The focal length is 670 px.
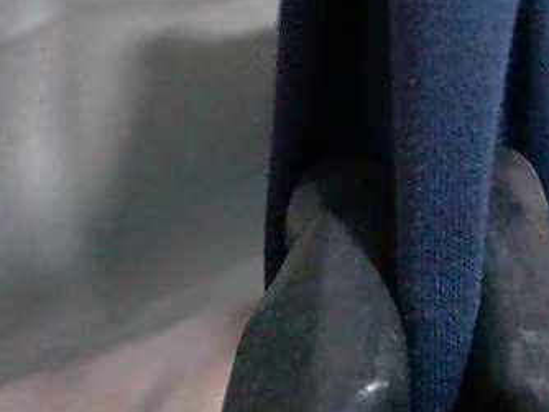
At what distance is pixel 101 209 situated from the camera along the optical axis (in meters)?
0.54

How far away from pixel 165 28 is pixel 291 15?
1.707 ft

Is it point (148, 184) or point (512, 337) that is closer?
point (512, 337)

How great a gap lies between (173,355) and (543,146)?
86.7 cm

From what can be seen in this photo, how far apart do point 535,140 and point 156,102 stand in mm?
474

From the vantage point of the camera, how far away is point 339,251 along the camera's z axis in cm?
6.6

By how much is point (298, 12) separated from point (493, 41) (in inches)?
1.37

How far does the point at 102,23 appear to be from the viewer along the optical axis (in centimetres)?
61.2

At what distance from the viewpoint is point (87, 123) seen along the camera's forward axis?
1.792 ft

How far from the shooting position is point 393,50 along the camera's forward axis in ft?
0.22

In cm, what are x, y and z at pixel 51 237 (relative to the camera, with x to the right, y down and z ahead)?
(-17.1, 2.3, 54.6)

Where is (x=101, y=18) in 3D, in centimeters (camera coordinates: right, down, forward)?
(-15.7, -17.2, 61.9)

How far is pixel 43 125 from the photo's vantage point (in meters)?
0.55

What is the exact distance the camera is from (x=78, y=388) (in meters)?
0.93

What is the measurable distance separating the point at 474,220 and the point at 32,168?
1.717 feet

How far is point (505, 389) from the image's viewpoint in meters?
0.06

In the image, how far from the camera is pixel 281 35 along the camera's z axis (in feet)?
0.32

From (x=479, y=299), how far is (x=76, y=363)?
93.5 cm

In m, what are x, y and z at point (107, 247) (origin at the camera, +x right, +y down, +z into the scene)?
(-0.131, 0.031, 0.556)

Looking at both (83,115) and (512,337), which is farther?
(83,115)
